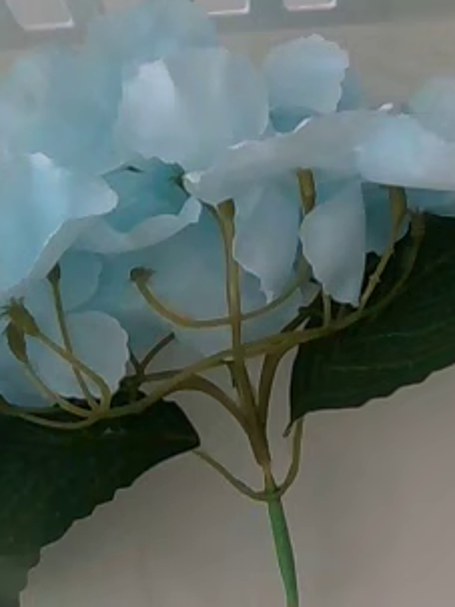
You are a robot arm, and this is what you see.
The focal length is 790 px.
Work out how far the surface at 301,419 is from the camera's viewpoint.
0.229 metres.
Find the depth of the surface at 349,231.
0.168 metres.
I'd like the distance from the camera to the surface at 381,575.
0.226 metres.
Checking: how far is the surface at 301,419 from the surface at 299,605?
0.055 metres.
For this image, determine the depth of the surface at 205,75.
0.169 metres.
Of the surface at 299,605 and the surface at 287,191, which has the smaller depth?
The surface at 287,191.
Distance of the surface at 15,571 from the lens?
0.195 metres.
